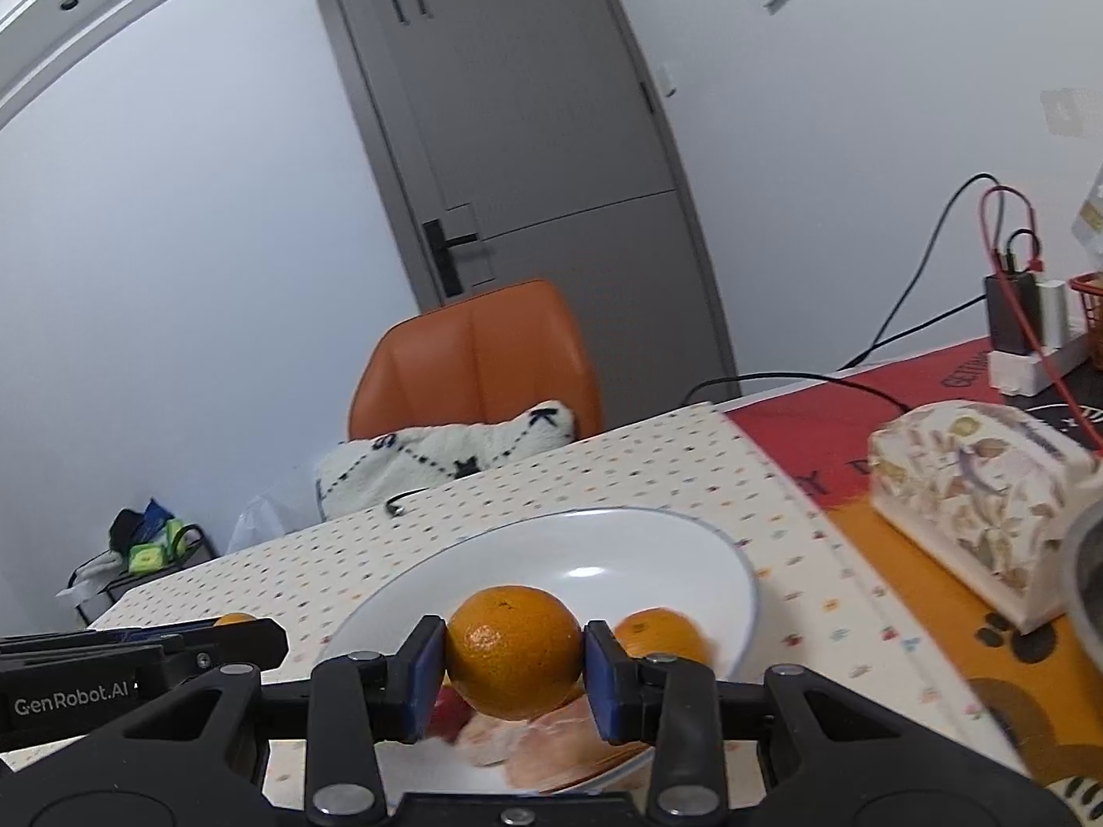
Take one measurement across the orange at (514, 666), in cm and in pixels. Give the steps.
Physical size ≈ 3.0 cm
Edge pixels: (514, 586), (514, 720)
Size in the image = 720 − 586 = 134 px
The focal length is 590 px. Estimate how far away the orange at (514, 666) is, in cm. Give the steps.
Distance = focal length × physical size ÷ size in the image = 590 × 3.0 ÷ 134 = 13.2 cm
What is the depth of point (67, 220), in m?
1.460
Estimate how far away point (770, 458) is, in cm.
40.5
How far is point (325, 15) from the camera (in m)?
1.293
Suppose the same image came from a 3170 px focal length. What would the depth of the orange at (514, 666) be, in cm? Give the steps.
Distance = focal length × physical size ÷ size in the image = 3170 × 3.0 ÷ 134 = 71.0 cm
